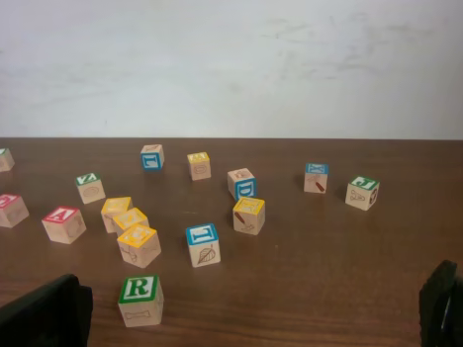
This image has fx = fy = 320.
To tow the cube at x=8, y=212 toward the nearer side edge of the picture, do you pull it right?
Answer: no
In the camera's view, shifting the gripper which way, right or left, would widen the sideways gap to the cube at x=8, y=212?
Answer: right
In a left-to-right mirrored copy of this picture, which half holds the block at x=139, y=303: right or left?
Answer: right
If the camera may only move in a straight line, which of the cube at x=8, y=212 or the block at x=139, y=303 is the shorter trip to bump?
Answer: the block
